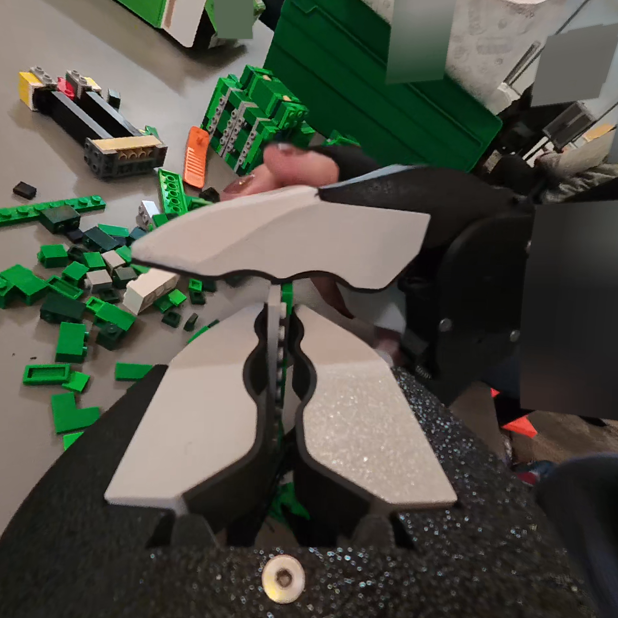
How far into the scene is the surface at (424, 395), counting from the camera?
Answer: The surface at (424, 395) lies at roughly 88 mm from the camera.
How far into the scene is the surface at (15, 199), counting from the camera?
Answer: The surface at (15, 199) lies at roughly 180 mm from the camera.
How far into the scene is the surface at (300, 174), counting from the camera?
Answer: The surface at (300, 174) lies at roughly 131 mm from the camera.
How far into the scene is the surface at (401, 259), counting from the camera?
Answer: The surface at (401, 259) lies at roughly 124 mm from the camera.
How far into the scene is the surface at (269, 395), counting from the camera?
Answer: The surface at (269, 395) lies at roughly 119 mm from the camera.
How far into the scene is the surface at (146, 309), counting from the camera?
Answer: The surface at (146, 309) lies at roughly 185 mm from the camera.
